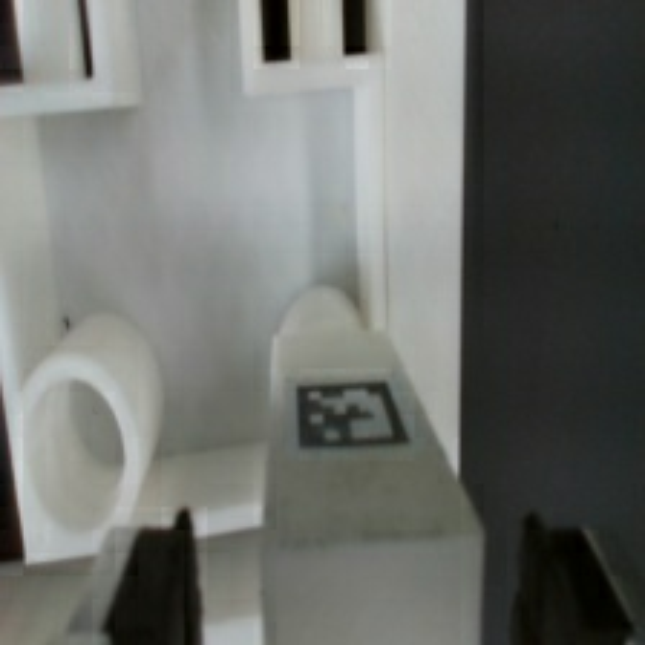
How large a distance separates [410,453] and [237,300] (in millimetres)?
81

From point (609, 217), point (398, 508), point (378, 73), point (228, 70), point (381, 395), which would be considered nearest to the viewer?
point (398, 508)

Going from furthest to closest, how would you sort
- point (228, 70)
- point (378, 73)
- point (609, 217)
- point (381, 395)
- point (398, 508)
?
1. point (609, 217)
2. point (228, 70)
3. point (378, 73)
4. point (381, 395)
5. point (398, 508)

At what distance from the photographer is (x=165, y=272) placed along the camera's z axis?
0.143m

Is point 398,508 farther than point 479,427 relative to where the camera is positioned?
No

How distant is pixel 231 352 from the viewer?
149 millimetres

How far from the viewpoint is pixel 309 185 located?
0.144 meters

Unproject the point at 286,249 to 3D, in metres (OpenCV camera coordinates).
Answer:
(-0.013, -0.012, 0.146)

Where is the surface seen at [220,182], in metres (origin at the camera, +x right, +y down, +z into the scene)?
(-0.033, -0.023, 0.141)

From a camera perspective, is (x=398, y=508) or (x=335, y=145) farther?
(x=335, y=145)

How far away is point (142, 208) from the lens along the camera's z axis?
0.140 metres

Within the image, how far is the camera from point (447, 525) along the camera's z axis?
0.068 meters

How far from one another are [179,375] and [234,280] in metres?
0.025

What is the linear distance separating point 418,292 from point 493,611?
93 mm

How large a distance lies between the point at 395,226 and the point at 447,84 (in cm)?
2.4

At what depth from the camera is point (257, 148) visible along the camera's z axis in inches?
5.55

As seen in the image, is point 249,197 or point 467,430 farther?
point 467,430

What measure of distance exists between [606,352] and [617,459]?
0.025 meters

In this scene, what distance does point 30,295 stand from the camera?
127 mm

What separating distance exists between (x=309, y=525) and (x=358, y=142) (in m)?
0.088

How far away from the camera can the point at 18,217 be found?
0.124 metres

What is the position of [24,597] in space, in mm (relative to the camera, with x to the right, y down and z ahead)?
(-93, 49, 140)

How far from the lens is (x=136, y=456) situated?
124 mm
